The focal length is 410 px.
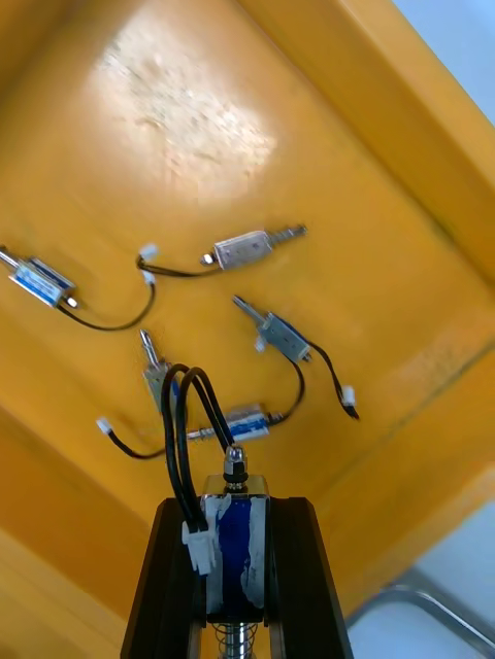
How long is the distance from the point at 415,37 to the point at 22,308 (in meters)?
0.241

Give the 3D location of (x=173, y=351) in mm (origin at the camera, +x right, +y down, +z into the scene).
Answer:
(-39, 20, 249)

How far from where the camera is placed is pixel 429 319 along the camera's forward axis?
0.247 metres

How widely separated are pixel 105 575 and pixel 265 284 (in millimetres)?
190

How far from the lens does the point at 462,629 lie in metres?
0.287

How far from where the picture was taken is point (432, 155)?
18.8 centimetres

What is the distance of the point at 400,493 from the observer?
0.736ft

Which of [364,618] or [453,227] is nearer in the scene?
[453,227]

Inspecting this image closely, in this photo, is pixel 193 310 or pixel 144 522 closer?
pixel 193 310

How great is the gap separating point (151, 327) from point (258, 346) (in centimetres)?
6.6

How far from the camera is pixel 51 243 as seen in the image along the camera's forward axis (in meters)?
0.235

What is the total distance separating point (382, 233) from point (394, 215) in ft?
0.039

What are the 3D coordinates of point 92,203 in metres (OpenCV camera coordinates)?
(-0.083, -0.066, 0.230)

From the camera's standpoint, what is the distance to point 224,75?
0.217m

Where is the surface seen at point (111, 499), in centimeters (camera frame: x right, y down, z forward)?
(-8.4, 12.1, 26.9)

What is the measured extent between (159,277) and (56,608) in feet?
0.615

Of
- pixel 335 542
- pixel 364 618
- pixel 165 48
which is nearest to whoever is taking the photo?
pixel 165 48

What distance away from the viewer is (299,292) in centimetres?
24.3

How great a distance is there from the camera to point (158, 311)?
244 mm

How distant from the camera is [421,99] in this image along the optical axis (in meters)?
0.163

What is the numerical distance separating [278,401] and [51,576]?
0.156 meters

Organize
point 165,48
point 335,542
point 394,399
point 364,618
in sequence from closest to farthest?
point 165,48 → point 335,542 → point 394,399 → point 364,618

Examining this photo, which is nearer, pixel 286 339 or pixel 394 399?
pixel 286 339
